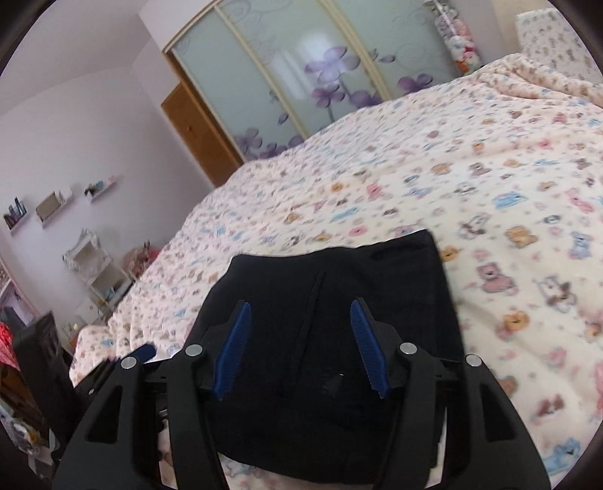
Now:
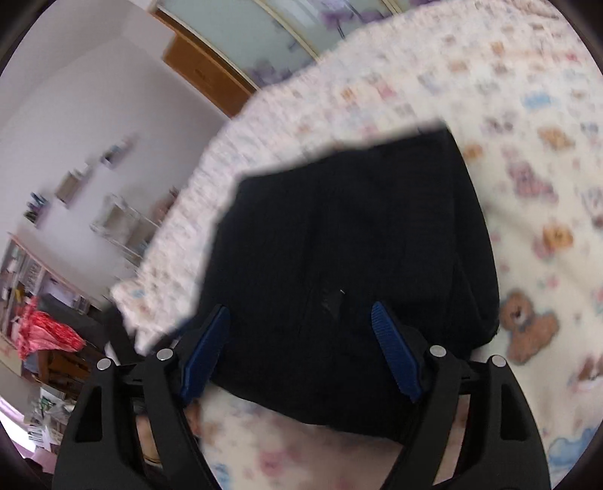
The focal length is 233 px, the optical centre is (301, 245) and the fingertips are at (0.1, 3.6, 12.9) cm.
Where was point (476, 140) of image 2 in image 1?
[453, 246]
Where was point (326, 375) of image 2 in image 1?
[324, 443]
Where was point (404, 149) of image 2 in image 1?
[390, 249]
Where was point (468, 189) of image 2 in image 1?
[444, 287]
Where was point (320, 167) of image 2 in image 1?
[311, 258]
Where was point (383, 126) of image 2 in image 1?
[371, 225]
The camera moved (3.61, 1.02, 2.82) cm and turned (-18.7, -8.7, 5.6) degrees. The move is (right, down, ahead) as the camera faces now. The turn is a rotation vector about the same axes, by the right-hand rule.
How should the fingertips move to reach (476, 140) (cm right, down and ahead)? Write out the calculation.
In image 1: (453, 246)
Lens distortion: too large to triangulate
Estimated depth ≈ 14.1 cm
Right of the camera ≈ 14.8 cm
Down from the camera ≈ -8.9 cm
From the fingertips = (right, down, depth) - fingertips = (14.8, -8.9, 14.1) - (0.1, 3.6, 12.9) = (14.7, -12.5, 1.2) cm
Would the fingertips close on that exact spot? no
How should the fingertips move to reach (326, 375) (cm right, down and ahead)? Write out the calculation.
In image 1: (324, 443)
Lens distortion: too large to triangulate
Estimated depth ≈ 11.8 cm
Right of the camera ≈ 1.4 cm
Down from the camera ≈ 7.5 cm
From the fingertips = (right, down, depth) - fingertips = (1.4, 7.5, 11.8) - (0.1, 3.6, 12.9) = (1.3, 3.9, -1.1) cm
Would the fingertips close on that exact spot? no
